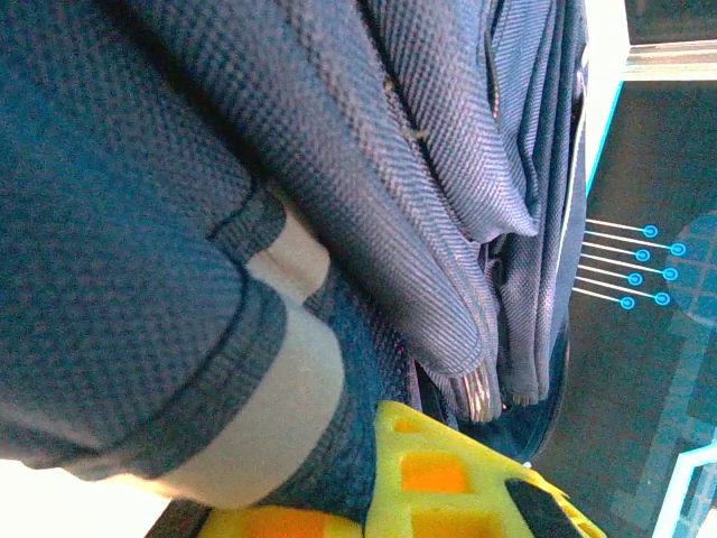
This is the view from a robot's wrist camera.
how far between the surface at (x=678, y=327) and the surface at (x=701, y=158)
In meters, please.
Approx. 0.243 m.

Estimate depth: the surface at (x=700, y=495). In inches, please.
Approx. 21.8 in.

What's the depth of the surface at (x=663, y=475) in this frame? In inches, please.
Approx. 22.8 in.

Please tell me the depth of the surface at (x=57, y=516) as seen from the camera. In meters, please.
Approx. 0.157 m.

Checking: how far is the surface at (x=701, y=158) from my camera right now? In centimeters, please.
Approx. 61.4 cm.

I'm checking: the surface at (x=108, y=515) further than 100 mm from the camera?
Yes.

